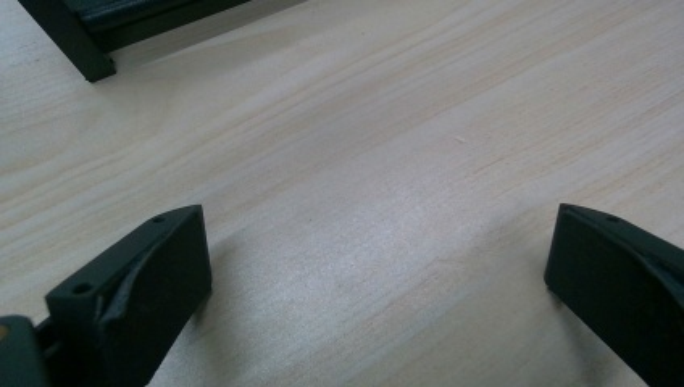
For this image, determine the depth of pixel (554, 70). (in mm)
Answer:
181
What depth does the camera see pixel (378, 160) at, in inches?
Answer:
6.1
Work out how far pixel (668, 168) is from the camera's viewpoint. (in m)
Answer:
0.150
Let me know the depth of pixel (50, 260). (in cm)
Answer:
13.3
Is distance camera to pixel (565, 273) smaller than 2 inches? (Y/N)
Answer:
N
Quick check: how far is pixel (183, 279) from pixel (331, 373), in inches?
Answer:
2.3
